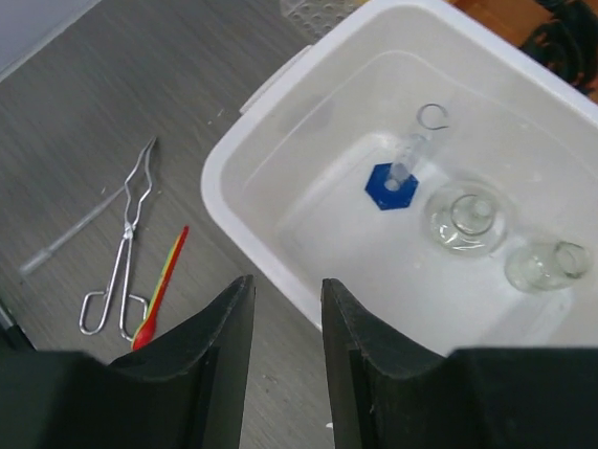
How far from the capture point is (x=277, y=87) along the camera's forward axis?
0.298 metres

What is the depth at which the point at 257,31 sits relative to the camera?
0.518 m

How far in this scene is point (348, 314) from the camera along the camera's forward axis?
4.04 inches

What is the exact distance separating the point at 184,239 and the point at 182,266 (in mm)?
31

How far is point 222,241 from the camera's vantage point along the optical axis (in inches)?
18.00

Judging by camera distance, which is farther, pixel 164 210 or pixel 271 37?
pixel 271 37

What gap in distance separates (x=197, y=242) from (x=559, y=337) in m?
0.382

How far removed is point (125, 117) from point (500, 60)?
41.3 centimetres

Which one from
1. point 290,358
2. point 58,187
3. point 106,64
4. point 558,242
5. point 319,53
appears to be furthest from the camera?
point 106,64

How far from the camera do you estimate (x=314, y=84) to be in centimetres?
31.7

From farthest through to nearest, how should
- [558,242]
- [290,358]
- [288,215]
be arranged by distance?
[288,215], [290,358], [558,242]

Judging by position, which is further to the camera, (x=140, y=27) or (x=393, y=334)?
(x=140, y=27)

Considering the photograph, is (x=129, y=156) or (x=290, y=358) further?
(x=129, y=156)

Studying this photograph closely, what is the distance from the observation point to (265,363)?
0.422m

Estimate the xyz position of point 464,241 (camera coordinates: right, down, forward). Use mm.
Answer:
(153, 16, 382)

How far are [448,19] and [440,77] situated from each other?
0.174 feet

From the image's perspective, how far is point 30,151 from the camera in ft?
1.647

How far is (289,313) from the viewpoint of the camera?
433mm

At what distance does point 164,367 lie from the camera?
6.8 cm

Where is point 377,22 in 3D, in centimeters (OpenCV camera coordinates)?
(5.9, -15.1, 31.2)

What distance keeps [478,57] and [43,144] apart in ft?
1.606

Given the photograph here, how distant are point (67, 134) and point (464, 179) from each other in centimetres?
46.8

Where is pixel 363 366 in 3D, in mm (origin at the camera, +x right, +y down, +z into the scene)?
(11, 24, 70)
